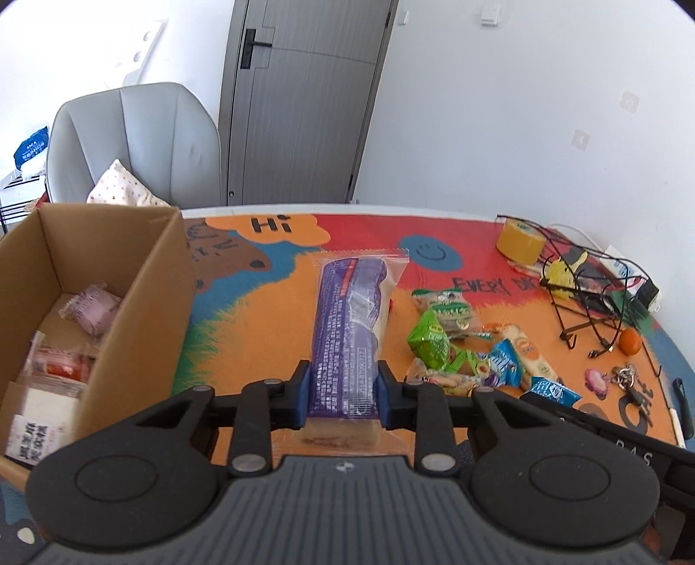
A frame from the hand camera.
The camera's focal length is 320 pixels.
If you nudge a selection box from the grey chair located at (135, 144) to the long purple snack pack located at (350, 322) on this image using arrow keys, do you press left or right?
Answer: Right
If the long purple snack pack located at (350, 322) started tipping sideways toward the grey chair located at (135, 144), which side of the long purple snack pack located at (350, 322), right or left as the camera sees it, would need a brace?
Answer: Left
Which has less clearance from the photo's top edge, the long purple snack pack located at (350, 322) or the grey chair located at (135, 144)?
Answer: The grey chair
